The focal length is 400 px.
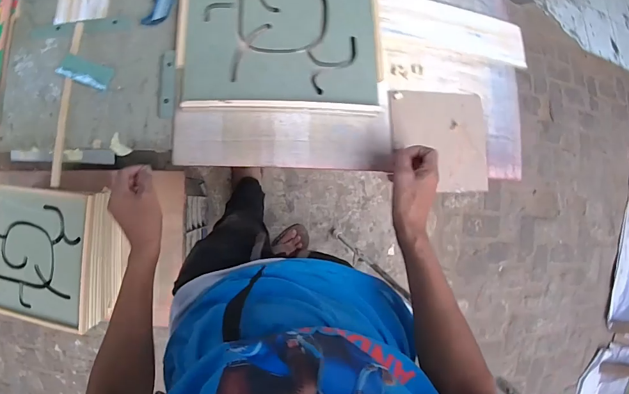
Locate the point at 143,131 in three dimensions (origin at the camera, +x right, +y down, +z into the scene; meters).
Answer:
(-0.255, -0.102, 0.552)

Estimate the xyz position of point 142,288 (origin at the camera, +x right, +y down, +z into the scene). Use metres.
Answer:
(-0.213, 0.115, 0.452)

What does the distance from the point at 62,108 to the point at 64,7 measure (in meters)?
0.18

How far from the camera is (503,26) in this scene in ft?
2.04

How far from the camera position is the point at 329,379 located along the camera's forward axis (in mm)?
267

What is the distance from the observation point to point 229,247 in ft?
1.97

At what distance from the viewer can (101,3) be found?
1.715 feet

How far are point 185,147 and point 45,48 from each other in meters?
0.32

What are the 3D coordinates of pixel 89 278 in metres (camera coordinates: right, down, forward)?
(-0.457, 0.166, 0.701)

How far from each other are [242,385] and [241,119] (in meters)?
0.40

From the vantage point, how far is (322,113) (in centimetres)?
58.4

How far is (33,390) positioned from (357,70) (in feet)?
5.23

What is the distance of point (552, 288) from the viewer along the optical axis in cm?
145.9

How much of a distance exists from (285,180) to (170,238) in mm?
512

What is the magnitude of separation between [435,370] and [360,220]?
0.96m

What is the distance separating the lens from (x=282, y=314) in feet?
1.26

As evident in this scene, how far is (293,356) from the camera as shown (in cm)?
30.0

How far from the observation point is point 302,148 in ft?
1.94
